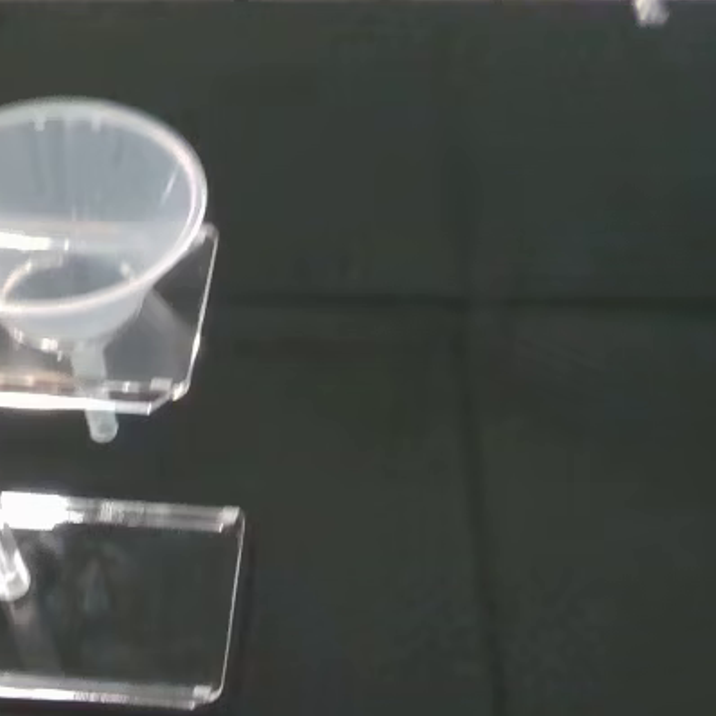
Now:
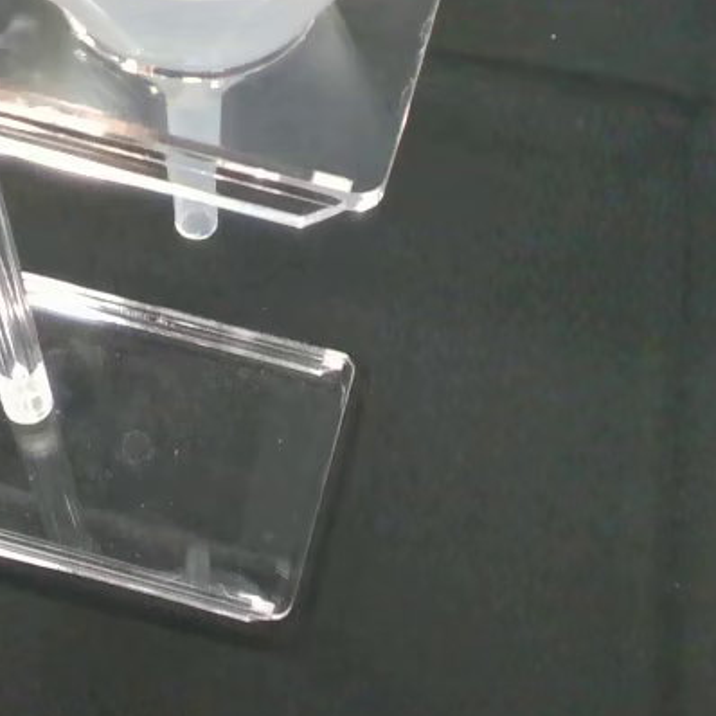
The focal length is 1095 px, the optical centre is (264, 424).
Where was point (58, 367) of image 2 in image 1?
[30, 554]
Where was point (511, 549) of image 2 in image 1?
[376, 624]
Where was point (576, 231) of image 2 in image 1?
[391, 396]
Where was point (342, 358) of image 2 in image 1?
[235, 513]
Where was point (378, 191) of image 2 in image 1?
[185, 382]
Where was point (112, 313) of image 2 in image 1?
[67, 510]
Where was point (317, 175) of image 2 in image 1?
[154, 379]
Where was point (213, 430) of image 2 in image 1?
[148, 579]
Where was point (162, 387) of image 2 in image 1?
[107, 555]
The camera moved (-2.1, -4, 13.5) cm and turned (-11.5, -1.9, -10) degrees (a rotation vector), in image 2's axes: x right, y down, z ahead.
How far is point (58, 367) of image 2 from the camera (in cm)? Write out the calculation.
Match in image 1: (30, 554)
Lens distortion: small
With the camera's turn undone = (30, 554) rotated by (11.5, 1.9, 10) degrees = (68, 295)
Disparity in y = 295 − 367 = -72 px
Pixels from centre = 295 − 424 = -129 px
Depth = (focal length × move down − pixels from centre × move ahead) ÷ disparity = (1095 × (-4) − (-129) × 13.5) ÷ (-72) = (-4380 − (-1741.5)) ÷ (-72) = -2638.5 ÷ (-72) = 36.6 cm
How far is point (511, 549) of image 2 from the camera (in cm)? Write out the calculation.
Match in image 1: (376, 624)
Lens distortion: small
With the camera's turn undone = (376, 624) rotated by (11.5, 1.9, 10) degrees = (393, 423)
Disparity in y = 423 − 549 = -126 px
Pixels from centre = 423 − 424 = -1 px
Depth = (focal length × move down − pixels from centre × move ahead) ÷ disparity = (1095 × (-4) − (-1) × 13.5) ÷ (-126) = (-4380 − (-13.5)) ÷ (-126) = -4366.5 ÷ (-126) = 34.7 cm
